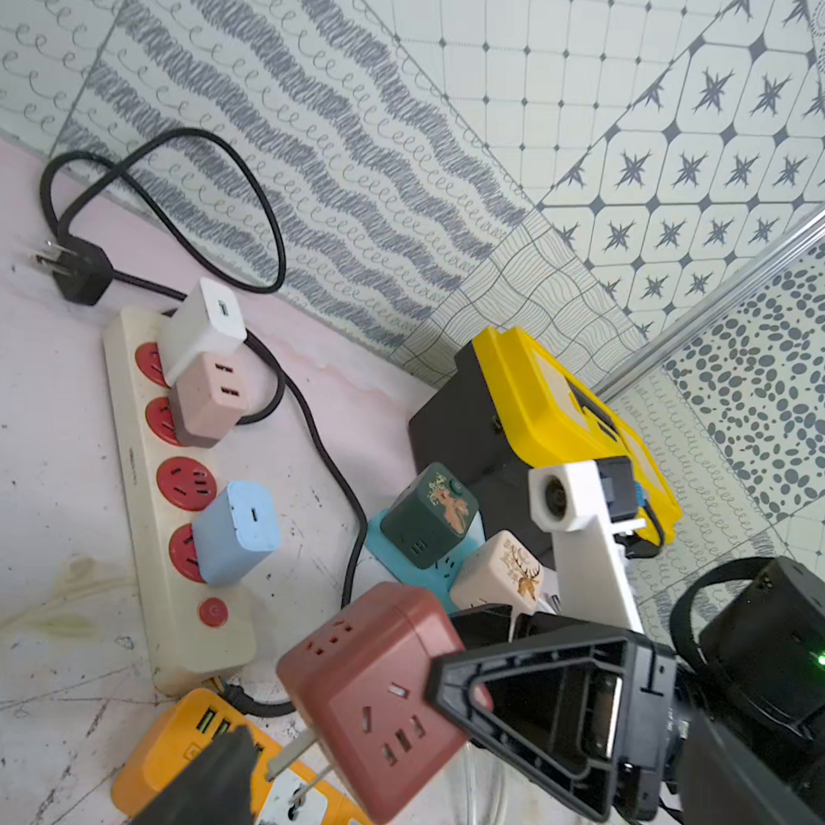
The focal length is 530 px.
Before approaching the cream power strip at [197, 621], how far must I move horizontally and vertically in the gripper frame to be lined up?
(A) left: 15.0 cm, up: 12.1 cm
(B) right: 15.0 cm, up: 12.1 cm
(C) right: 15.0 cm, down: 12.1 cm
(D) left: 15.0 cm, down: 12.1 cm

D

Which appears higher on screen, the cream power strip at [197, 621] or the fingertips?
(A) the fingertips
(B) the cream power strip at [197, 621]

B

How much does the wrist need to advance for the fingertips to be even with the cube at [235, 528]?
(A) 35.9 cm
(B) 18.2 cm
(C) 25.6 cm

B

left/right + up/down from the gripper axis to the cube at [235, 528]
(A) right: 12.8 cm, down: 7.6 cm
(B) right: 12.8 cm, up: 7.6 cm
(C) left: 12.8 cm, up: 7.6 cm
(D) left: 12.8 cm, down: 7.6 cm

D

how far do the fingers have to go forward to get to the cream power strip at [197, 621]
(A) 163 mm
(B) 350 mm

A

